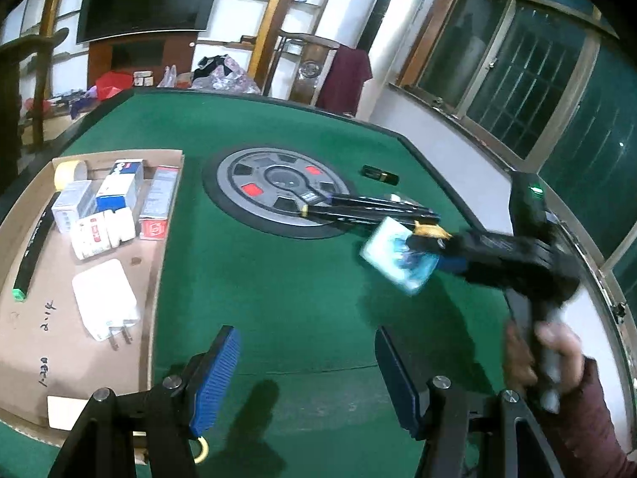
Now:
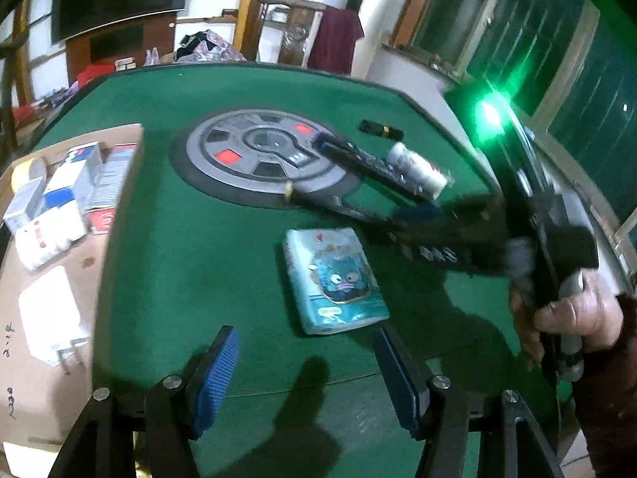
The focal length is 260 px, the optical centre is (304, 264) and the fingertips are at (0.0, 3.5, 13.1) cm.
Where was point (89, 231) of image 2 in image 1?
[137, 235]
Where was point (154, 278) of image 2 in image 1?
[191, 281]
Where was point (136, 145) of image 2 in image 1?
[178, 169]
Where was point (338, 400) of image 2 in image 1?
[331, 384]
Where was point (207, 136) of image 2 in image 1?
[234, 169]
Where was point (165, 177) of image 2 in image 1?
[199, 199]
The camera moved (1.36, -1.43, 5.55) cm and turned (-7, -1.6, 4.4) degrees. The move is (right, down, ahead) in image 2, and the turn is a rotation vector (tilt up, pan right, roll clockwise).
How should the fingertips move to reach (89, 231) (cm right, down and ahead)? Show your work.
In image 1: (137, 235)
Lens distortion: too large to triangulate
Depth by eye ≈ 15.2 cm
Right of the camera ≈ -17.0 cm
Down from the camera ≈ -2.7 cm
Offset = (right, down, depth) − fingertips = (-17.0, -2.7, 15.2) − (0.0, 3.5, 13.1) = (-17.0, -6.2, 2.1) cm
Between the fingers? no
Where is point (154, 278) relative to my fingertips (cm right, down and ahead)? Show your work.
In image 1: (191, 281)
Lens distortion: too large to triangulate
Depth by eye ≈ 15.8 cm
Right of the camera ≈ -10.4 cm
Down from the camera ≈ 0.9 cm
Offset = (right, down, depth) − fingertips = (-10.4, 0.9, 15.8) − (0.0, 3.5, 13.1) = (-10.4, -2.6, 2.7) cm
Between the fingers? no
